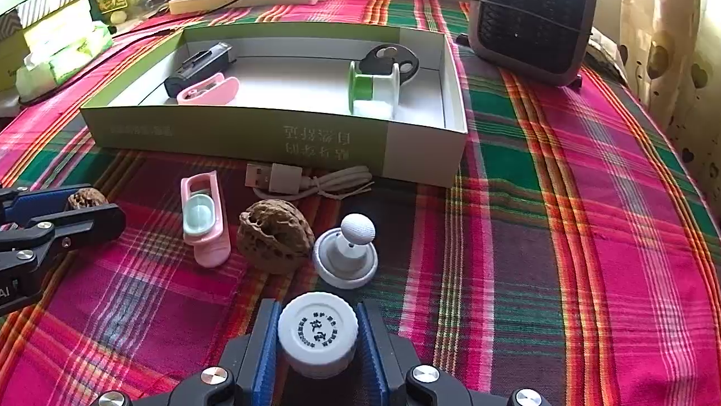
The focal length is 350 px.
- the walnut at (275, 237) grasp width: 2.8 cm
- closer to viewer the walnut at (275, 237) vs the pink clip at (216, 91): the walnut
